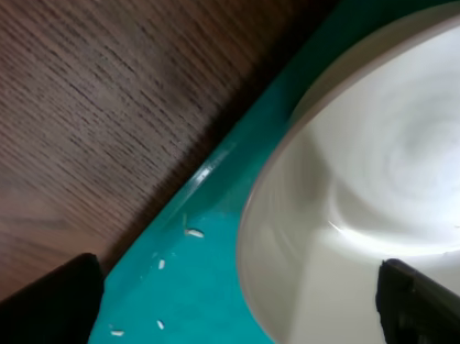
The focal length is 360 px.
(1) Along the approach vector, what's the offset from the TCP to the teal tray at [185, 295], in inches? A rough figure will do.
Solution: 2 inches.
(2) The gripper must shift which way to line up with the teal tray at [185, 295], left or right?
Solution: Left.
